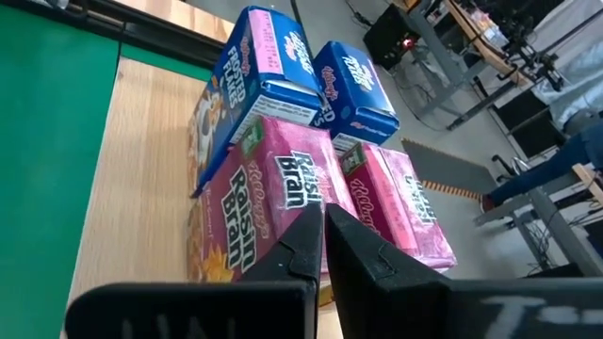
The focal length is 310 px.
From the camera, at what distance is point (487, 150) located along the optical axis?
361.2cm

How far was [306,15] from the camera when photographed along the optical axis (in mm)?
3099

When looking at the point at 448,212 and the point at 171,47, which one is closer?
the point at 171,47

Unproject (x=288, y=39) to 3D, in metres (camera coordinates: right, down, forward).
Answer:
(-0.006, -0.075, 0.177)

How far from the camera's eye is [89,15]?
1.473 feet

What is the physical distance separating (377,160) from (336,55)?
9.1cm

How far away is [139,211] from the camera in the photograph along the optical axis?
20.4cm

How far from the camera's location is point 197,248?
180 millimetres

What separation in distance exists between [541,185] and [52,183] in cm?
298.9

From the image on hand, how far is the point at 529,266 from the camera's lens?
99.33 inches

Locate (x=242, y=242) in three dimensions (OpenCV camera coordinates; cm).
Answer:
(-2.4, 3.1, 12.8)

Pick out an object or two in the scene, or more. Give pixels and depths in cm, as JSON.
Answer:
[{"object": "Raisin Bran box", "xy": [247, 203], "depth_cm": 13.0}]

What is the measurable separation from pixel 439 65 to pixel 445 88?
244 mm

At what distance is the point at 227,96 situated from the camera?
0.630 feet

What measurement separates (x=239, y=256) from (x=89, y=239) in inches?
4.47

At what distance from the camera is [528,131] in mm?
3825

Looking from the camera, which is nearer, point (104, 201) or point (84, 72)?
point (104, 201)

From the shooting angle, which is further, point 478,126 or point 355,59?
point 478,126
